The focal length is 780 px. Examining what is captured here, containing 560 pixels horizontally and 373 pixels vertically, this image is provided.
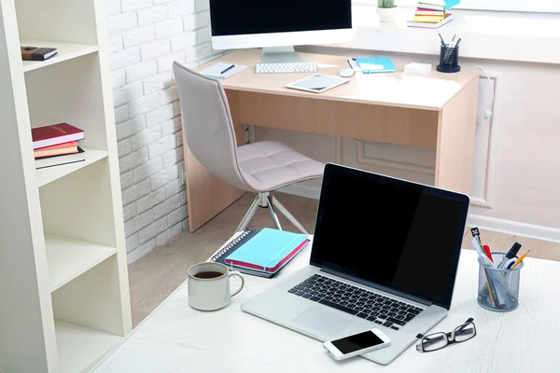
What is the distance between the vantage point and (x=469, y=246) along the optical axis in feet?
10.9

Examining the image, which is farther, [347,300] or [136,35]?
[136,35]

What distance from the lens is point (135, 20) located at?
122 inches

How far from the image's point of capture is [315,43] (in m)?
3.48

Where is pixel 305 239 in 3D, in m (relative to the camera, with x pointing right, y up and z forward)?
(0.06, -0.13, 1.92)

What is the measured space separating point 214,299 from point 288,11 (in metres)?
2.08

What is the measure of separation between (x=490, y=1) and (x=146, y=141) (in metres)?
1.72

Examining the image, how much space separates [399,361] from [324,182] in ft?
1.56

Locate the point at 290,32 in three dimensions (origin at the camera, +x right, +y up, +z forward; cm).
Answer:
(5, 69, 347)

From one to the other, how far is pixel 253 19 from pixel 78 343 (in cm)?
162

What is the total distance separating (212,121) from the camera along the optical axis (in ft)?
9.50

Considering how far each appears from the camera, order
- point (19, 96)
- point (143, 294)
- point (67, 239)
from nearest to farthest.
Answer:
point (19, 96) < point (67, 239) < point (143, 294)

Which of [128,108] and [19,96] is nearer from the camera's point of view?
[19,96]

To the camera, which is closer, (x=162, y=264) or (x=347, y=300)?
(x=347, y=300)

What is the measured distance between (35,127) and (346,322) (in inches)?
52.4

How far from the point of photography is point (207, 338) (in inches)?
60.4

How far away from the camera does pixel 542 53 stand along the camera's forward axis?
3.22 m

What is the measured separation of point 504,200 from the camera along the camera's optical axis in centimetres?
354

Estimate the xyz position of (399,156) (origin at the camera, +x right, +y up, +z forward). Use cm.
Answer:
(57, 14, 373)

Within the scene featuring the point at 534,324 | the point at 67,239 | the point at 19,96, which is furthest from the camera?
the point at 67,239

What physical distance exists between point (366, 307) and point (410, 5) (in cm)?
253

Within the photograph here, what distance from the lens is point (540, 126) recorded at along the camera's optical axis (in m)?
3.36

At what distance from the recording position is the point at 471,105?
10.8 ft
